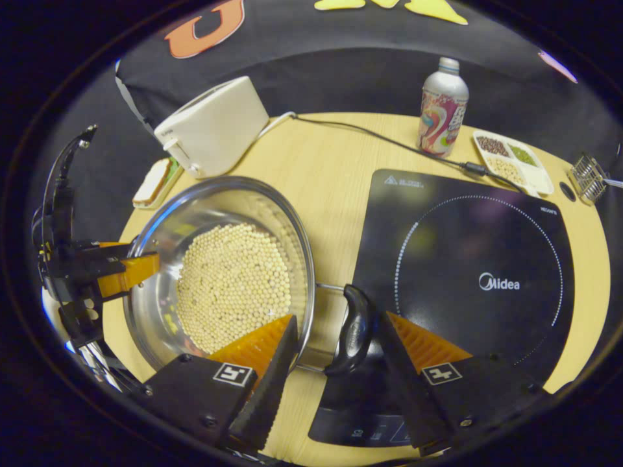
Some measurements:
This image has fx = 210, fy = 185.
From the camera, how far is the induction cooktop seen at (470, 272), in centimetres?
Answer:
13.9 cm
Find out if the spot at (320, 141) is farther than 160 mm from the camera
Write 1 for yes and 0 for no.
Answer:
1
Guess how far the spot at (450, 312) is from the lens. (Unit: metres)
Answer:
0.130 m
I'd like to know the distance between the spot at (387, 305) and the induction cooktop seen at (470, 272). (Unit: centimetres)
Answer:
8.2 cm
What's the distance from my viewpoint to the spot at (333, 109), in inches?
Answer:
18.2 in
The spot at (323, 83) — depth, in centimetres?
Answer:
39.2 cm
